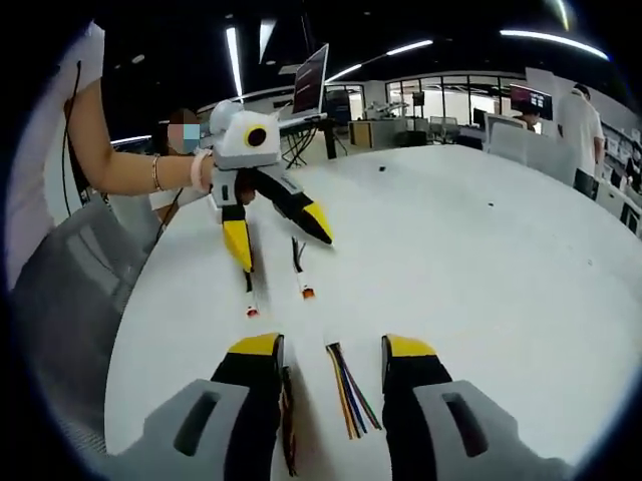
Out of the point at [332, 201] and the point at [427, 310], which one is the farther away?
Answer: The point at [332, 201]
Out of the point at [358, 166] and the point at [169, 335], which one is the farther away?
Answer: The point at [358, 166]
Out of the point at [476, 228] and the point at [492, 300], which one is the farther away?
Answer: The point at [476, 228]
